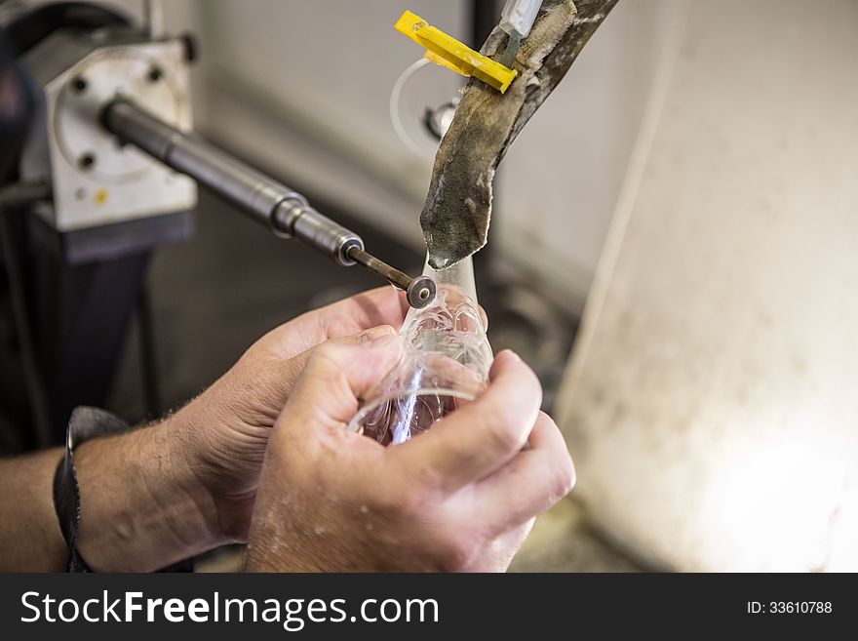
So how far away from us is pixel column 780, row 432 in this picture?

About 0.696 m

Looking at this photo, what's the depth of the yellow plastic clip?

About 0.531 m

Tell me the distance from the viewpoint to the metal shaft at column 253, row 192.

About 0.634 m

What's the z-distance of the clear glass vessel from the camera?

About 0.557 m

